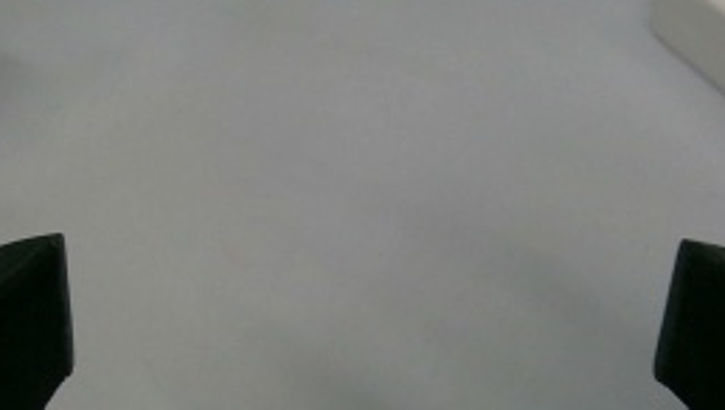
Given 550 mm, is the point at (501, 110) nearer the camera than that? Yes.
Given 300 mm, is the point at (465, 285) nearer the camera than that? Yes.
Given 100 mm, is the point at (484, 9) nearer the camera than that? No.
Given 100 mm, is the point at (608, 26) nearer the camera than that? No.
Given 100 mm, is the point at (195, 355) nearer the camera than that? No.
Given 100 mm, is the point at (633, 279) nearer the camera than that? No.
